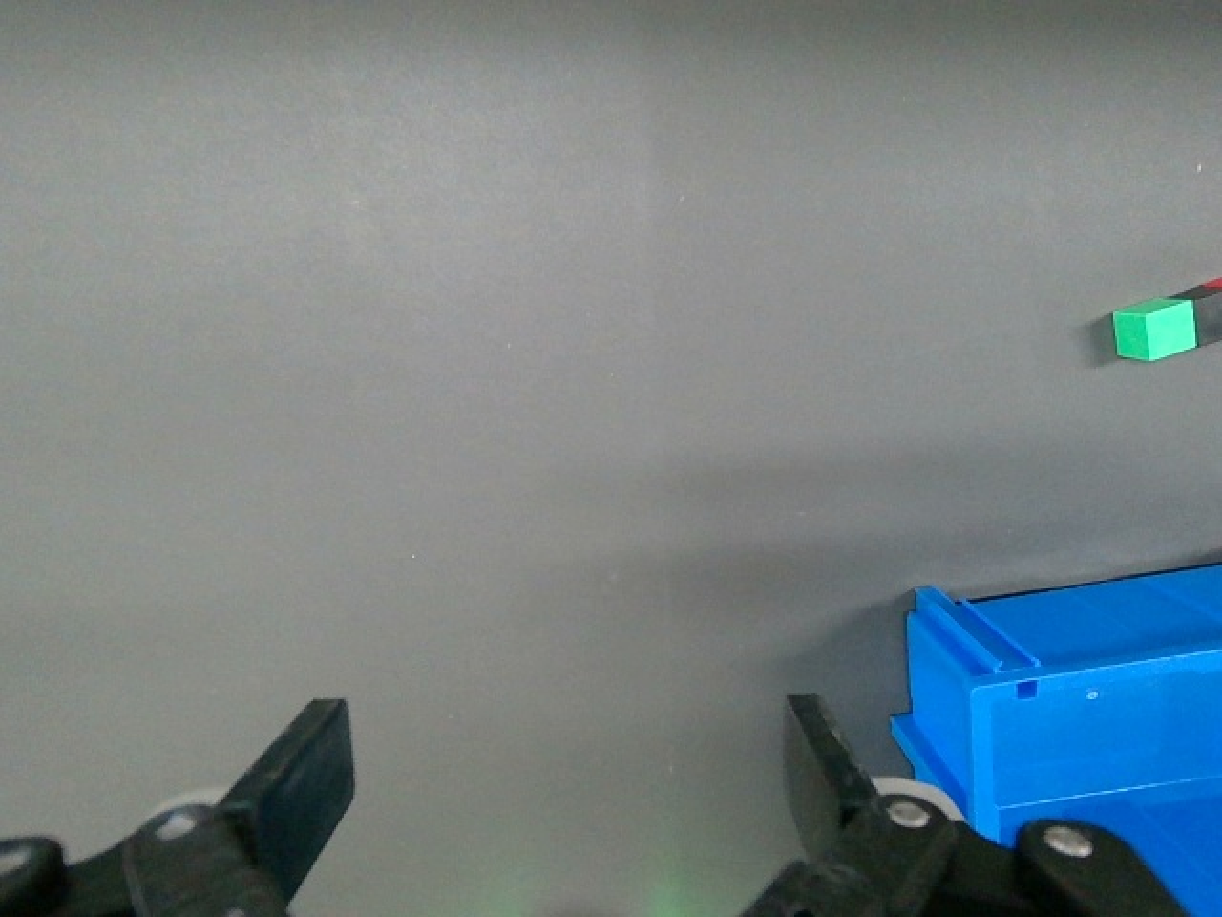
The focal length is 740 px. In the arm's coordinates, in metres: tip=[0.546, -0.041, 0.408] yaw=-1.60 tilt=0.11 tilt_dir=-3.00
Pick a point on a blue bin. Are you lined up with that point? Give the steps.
Blue bin: pixel (1003, 682)
Where the gripper would land: (592, 440)
Offset right in the picture ≈ 0.256 m
Offset up in the picture ≈ -0.137 m
Picture right, in the arm's axes = (cos(yaw), sin(yaw)) = (cos(-1.60), sin(-1.60)) = (-0.029, -1.000)
Picture up, in the arm's axes = (-sin(yaw), cos(yaw)) = (1.000, -0.029)
Move = offset right × picture right + offset up × picture up = 0.256 × (-0.029, -1.000) + (-0.137) × (1.000, -0.029) = (-0.144, -0.252) m
Goal = tip + move = (0.546, -0.041) + (-0.144, -0.252) = (0.402, -0.293) m
Length of the move = √((-0.144)² + (-0.252)²) = 0.290 m
Lined up (within 0.02 m)? 0.290 ≥ 0.02, so no
